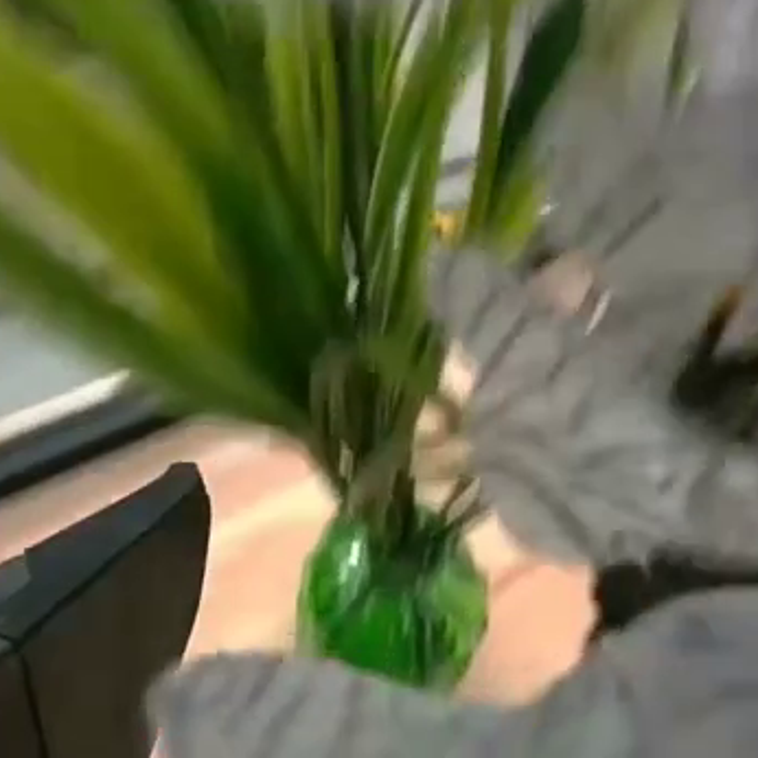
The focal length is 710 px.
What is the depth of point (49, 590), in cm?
6.7
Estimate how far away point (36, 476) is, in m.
0.290
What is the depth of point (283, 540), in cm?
28.9
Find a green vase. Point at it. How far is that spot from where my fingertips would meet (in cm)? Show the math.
Where the fingertips would meet: pixel (429, 494), depth ~ 11.0 cm
Green vase: pixel (393, 605), depth ~ 21.3 cm
Ahead = object depth - fingertip depth = 21.3 - 11.0 = 10.3 cm
Right of the fingertips ~ -0.1 cm
Down from the fingertips ~ 5.2 cm
Straight-line distance = sqrt(ahead**2 + right**2 + down**2) = sqrt(10.3**2 + (-0.1)**2 + 5.2**2) = 11.5 cm
